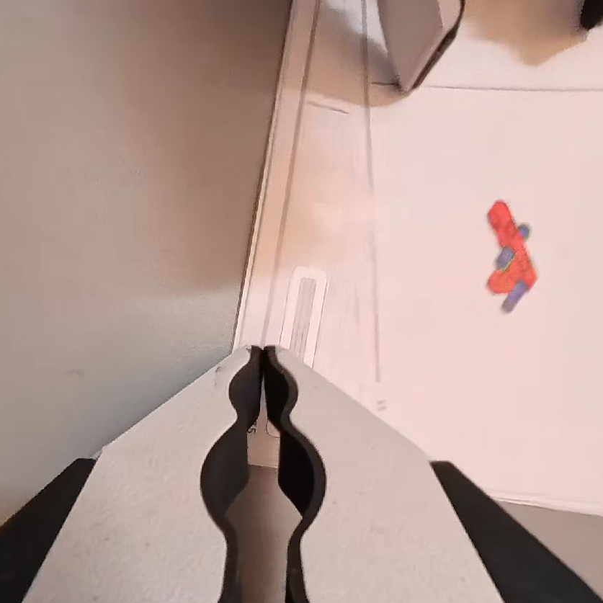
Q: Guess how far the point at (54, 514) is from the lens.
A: Maybe 3.1 in.
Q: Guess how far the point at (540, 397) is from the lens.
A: Maybe 6.9 in.
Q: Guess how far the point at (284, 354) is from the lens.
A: Maybe 5.1 in.
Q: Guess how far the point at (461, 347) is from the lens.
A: Maybe 6.7 in.
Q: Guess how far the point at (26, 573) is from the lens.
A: Maybe 2.7 in.
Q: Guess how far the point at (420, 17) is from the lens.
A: Maybe 5.8 in.
